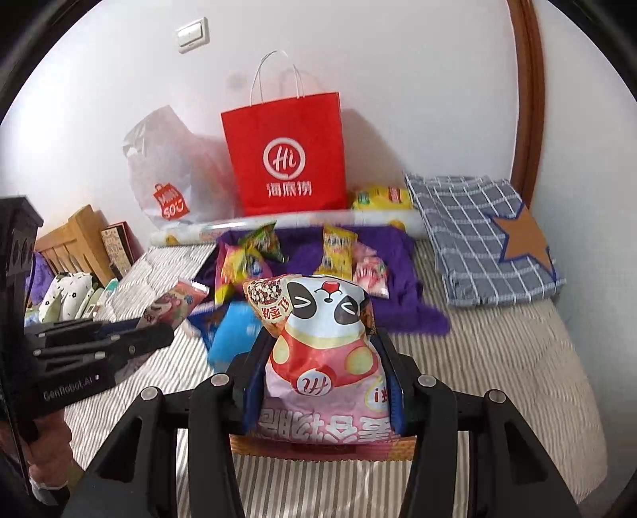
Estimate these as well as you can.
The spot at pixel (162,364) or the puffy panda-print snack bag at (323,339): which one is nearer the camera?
Pretty sure it's the puffy panda-print snack bag at (323,339).

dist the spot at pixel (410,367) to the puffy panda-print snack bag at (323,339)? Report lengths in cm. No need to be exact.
Looks like 4 cm.

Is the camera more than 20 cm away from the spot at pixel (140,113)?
yes

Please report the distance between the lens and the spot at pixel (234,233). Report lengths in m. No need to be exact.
The camera is 0.46 m from the spot at pixel (234,233).

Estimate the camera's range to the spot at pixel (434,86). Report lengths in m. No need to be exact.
Roughly 0.38 m.

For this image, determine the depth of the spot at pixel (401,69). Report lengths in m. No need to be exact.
Approximately 0.37 m.

